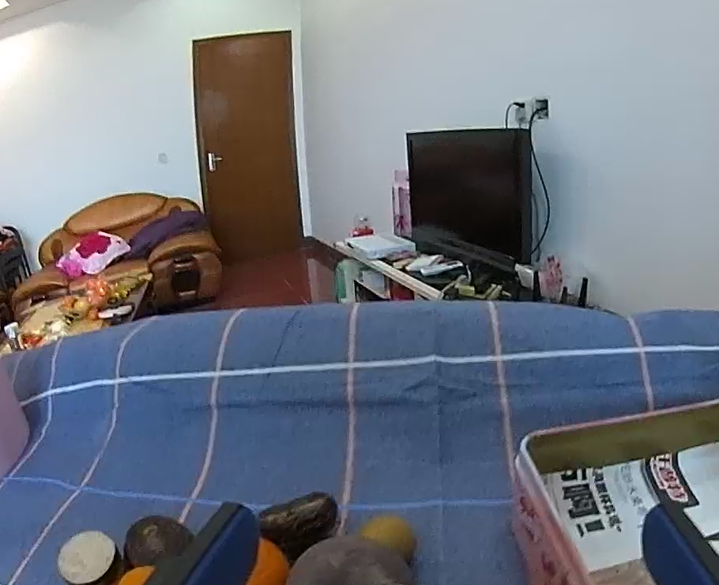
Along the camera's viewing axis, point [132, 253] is 3.2m out.
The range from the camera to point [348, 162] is 3.3m.
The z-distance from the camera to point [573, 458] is 0.2m.
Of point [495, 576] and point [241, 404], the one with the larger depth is point [241, 404].
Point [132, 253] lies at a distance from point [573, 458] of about 3.4m.
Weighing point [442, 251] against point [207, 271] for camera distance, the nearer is point [442, 251].
